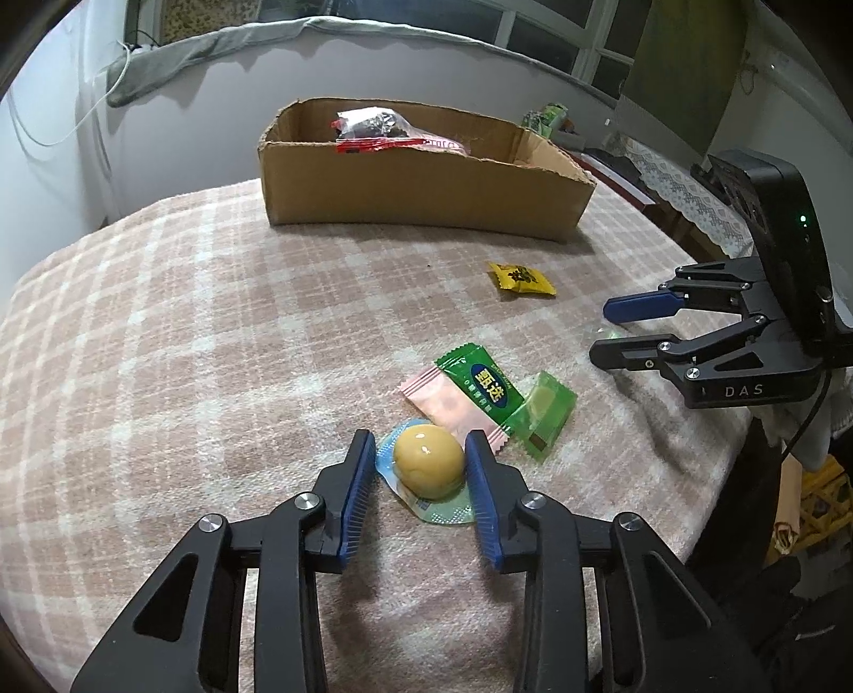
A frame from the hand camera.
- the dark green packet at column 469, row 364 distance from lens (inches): 6
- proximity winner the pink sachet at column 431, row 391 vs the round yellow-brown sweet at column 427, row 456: round yellow-brown sweet
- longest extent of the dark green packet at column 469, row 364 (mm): 40
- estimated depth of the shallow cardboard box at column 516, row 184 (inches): 8
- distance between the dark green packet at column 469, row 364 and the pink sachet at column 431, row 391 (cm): 2
